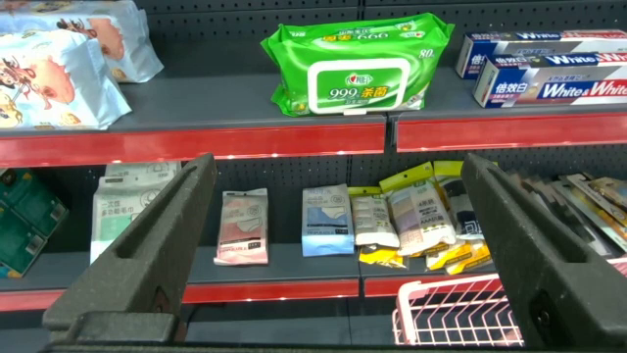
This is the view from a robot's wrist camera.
From the camera, how far is the green wipes pack at (x=358, y=68)?
A. 58 cm
B. 12 cm
C. 34 cm
D. 20 cm
Answer:
C. 34 cm
Please tell me the depth of the spot at pixel (x=192, y=39) as seen from the camera.
A. 60 cm
B. 87 cm
Answer:
A. 60 cm
How far is the spot at pixel (x=272, y=150) from me, looking through this camera?
A. 87 cm
B. 40 cm
Answer:
B. 40 cm
